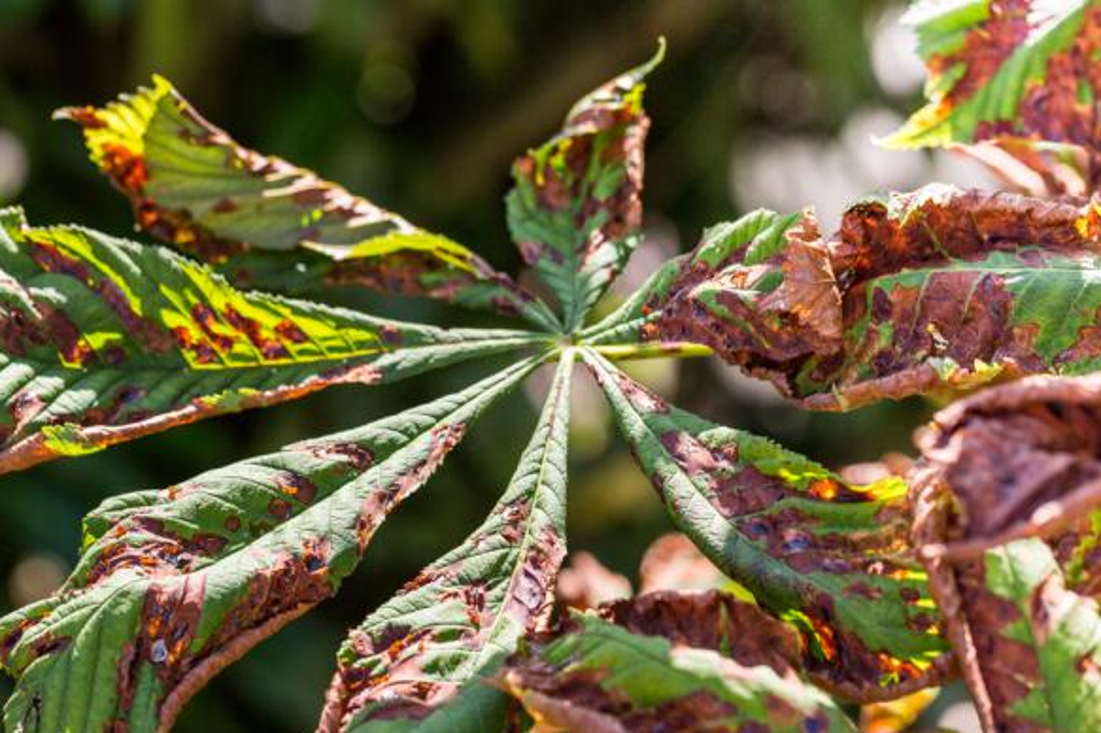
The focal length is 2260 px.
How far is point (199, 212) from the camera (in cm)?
61.0
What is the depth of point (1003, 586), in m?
0.482
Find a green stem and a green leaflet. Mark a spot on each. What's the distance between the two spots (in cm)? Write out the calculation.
Green stem: at (650, 350), depth ≈ 56.3 cm
Green leaflet: at (208, 579), depth ≈ 51.2 cm
Offset across the image ≈ 11.7 cm
Depth offset = 56.3 − 51.2 = 5.1 cm
Total distance = √(offset across the image² + depth offset²) = √(11.7² + 5.1²) = 12.8 cm
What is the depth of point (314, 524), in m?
0.529
